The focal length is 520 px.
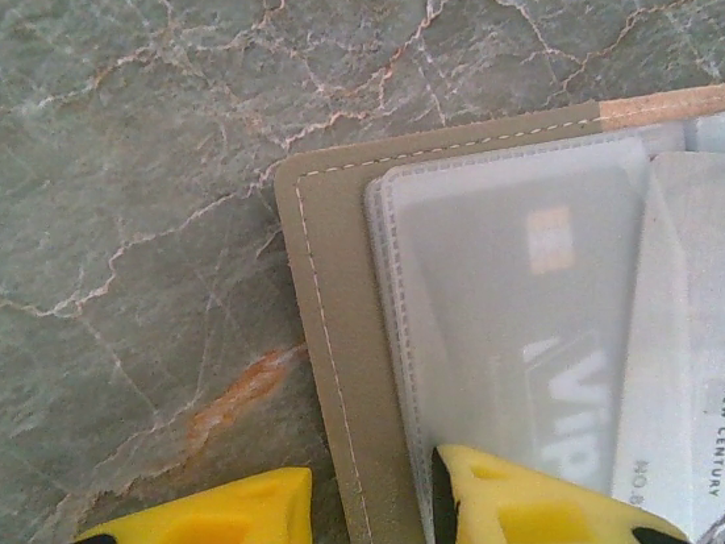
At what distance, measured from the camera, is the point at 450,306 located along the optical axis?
3.52 inches

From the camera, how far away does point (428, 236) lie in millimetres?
87

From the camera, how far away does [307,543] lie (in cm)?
8.7

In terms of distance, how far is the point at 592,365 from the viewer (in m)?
0.094

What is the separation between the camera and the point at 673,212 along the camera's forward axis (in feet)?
0.300

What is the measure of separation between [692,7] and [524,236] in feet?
0.220

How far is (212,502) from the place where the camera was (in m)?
0.073

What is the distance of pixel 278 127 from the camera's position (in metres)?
0.091

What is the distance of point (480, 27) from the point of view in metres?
0.098

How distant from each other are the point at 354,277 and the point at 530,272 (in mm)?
31

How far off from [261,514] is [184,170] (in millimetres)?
56

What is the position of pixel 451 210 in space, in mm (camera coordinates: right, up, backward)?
(15, 10, -87)

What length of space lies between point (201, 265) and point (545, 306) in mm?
60

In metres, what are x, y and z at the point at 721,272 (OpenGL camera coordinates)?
(0.066, 0.000, -0.093)

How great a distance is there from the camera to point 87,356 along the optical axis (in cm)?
8.5

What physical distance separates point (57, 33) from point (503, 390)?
0.313 feet

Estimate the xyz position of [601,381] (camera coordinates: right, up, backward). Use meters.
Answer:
(0.044, -0.020, -0.095)

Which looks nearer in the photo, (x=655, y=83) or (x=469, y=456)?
(x=469, y=456)
